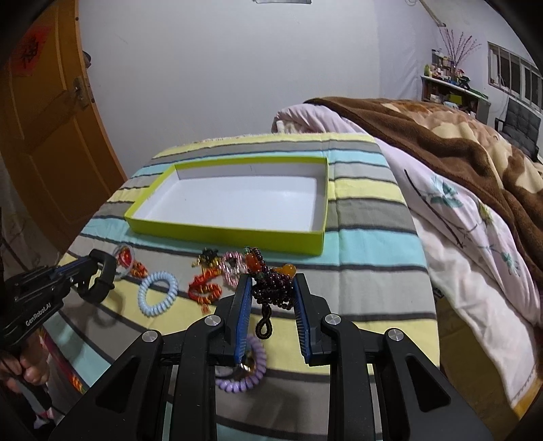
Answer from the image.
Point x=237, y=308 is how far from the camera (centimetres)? 8.2
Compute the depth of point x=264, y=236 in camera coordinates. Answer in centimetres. 20.1
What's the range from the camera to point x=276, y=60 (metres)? 1.027
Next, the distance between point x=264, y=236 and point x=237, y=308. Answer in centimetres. 12.2
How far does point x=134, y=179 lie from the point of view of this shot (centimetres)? 43.0
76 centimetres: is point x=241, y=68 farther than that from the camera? yes
